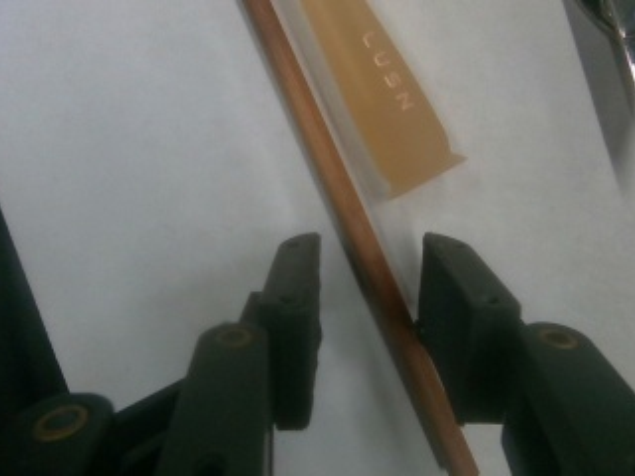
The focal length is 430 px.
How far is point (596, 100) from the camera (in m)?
0.115
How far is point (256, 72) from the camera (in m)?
0.112
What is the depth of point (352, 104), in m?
0.104
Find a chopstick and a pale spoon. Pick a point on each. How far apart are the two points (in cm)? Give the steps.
Chopstick: pixel (350, 229), depth: about 11.4 cm
Pale spoon: pixel (380, 98), depth: about 10.0 cm
Difference across the image: about 3.1 cm
Depth difference = 11.4 - 10.0 = 1.4 cm
Straight-line distance = sqrt(difference across the image^2 + depth difference^2) = sqrt(3.1^2 + 1.4^2) = 3.4 cm
